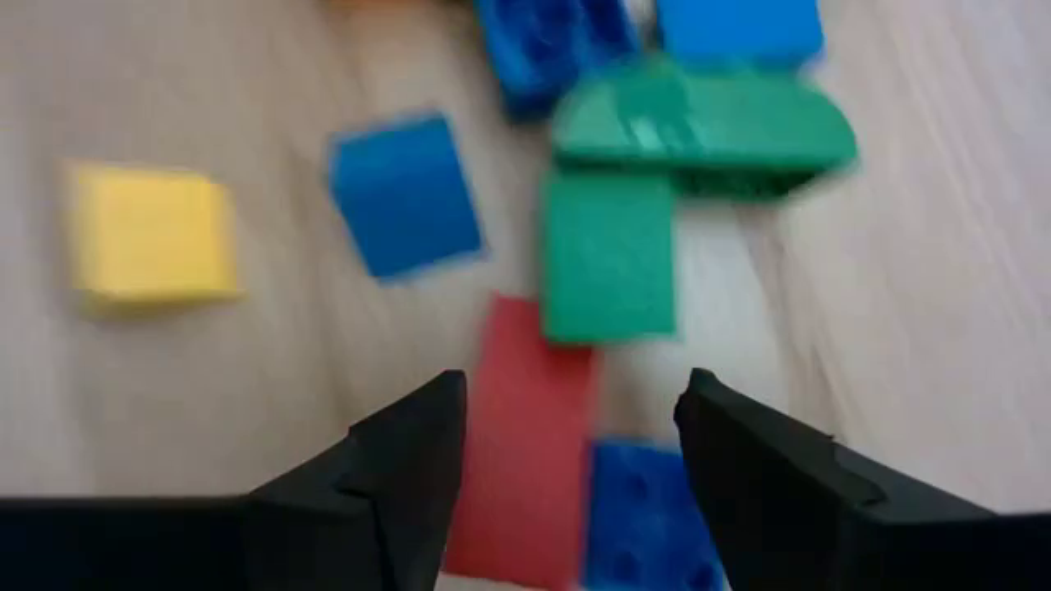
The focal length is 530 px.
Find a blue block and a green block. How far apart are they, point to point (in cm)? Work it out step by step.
Blue block: at (404, 194), depth ≈ 12.7 cm
Green block: at (608, 255), depth ≈ 11.5 cm
Gap in the image plane ≈ 4.9 cm
Depth gap = 12.7 - 11.5 = 1.2 cm
Distance = √(gap in the image plane² + depth gap²) = √(4.9² + 1.2²) = 5.0 cm
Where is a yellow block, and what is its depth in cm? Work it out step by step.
Position in the image: (151, 235)
Opposite edges: (65, 242), (234, 225)
Span in pixels = √((234 - 65)² + (242 - 225)²) = 170 px
Real span ≈ 4.4 cm
Distance from the camera = focal length · real span / span in pixels = 530 · 4.4 / 170 = 13.7 cm
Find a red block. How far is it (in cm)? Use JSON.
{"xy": [529, 430], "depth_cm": 11.2}
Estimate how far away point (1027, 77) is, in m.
0.14
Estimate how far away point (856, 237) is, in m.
0.14
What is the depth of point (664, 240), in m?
0.12
